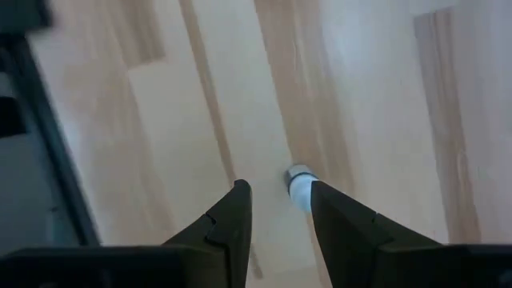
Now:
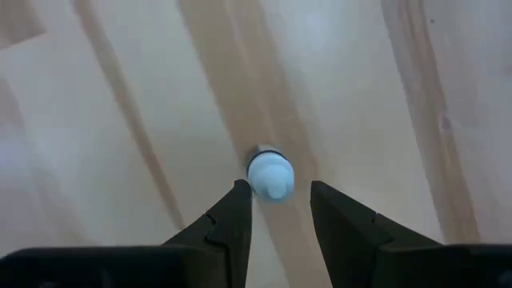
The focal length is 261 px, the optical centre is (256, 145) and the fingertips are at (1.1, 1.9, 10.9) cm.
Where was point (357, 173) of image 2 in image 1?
[383, 189]
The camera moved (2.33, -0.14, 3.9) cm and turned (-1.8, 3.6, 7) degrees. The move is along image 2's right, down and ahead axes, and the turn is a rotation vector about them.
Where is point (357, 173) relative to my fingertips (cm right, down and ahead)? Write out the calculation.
In image 1: (383, 189)
Lens distortion: small, but the parallax is too slight for a reliable depth
Estimated depth ≈ 13.8 cm
Right of the camera = (x − centre x) × depth ÷ focal length = (357 − 256) × 13.8 ÷ 261 = 5.3 cm
Down from the camera = (y − centre y) × depth ÷ focal length = (173 − 145) × 13.8 ÷ 261 = 1.5 cm
Offset = (right, down, depth) − fingertips = (5.3, 1.5, 13.8) − (1.1, 1.9, 10.9) = (4.2, -0.4, 2.9) cm
Is that point where the fingertips would close? no
